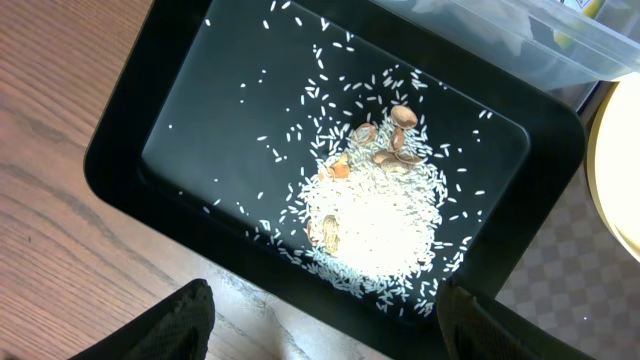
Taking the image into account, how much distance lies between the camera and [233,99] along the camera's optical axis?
237 millimetres

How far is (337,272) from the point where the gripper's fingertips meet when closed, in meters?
0.153

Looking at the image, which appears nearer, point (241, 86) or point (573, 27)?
point (573, 27)

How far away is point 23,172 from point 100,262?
0.094m

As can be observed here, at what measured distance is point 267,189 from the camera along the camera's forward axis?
0.241 meters

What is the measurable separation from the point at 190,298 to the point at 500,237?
210 millimetres

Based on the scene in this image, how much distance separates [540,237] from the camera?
0.767 ft

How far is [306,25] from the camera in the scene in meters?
0.229

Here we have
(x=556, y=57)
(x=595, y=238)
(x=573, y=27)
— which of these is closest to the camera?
(x=573, y=27)

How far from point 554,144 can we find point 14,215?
405 mm

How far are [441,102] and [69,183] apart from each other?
0.291 meters

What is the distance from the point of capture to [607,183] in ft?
0.733

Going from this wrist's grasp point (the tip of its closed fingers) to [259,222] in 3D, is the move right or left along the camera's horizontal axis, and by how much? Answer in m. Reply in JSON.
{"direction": "left", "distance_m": 0.046}

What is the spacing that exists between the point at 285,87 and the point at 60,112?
0.178 metres

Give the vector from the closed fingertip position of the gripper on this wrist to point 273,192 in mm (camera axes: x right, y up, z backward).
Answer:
(-35, 25, -146)

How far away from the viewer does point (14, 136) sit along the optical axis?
0.254m

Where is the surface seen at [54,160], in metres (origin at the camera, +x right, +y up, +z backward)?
(-0.211, 0.016, -0.253)

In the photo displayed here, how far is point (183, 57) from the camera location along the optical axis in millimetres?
235

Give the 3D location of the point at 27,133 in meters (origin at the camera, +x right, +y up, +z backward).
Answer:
(-0.232, 0.037, -0.253)

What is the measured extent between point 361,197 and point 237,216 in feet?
0.308

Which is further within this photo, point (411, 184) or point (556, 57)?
point (411, 184)

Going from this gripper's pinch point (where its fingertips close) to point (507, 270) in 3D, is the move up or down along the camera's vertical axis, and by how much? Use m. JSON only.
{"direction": "down", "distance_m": 0.022}

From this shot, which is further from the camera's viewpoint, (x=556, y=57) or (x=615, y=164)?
(x=615, y=164)

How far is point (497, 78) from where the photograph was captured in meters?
0.195

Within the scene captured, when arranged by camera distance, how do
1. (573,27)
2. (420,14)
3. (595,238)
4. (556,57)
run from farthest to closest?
(595,238)
(420,14)
(556,57)
(573,27)

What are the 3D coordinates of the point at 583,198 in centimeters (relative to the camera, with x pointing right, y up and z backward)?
(18.6, -1.3, -22.9)

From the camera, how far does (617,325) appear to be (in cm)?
23.7
